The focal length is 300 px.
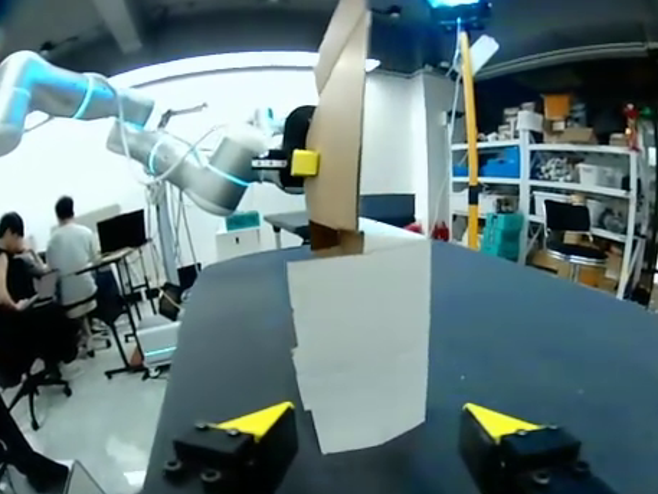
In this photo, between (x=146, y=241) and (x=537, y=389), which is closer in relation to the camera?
(x=537, y=389)

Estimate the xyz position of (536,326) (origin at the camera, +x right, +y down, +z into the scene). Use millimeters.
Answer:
(263, 95, 309)

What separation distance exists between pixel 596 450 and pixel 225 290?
0.592m

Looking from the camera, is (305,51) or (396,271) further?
(305,51)

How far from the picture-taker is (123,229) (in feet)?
5.408

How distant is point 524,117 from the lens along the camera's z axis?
2.273 meters

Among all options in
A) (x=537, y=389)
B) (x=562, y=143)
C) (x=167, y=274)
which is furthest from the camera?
(x=562, y=143)

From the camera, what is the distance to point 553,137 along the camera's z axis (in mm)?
2068

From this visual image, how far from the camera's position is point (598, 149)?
5.286ft

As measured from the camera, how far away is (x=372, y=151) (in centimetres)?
353.2

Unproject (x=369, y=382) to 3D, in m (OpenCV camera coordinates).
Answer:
(0.023, 0.080, 0.166)

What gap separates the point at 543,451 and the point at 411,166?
3.964 m

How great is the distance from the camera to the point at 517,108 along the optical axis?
2635 millimetres

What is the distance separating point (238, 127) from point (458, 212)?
3381 millimetres

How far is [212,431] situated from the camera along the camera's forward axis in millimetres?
71

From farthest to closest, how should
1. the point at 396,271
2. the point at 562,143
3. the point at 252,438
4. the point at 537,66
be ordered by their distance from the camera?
1. the point at 537,66
2. the point at 562,143
3. the point at 396,271
4. the point at 252,438

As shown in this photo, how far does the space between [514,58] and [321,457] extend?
4.035 meters

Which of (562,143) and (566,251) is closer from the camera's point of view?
(566,251)

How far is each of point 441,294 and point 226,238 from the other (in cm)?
264.7

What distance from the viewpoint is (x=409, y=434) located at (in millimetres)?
179

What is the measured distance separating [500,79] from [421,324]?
13.246ft

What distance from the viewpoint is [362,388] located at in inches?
6.50

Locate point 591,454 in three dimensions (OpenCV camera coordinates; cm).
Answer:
(17.8, 13.8, 11.0)
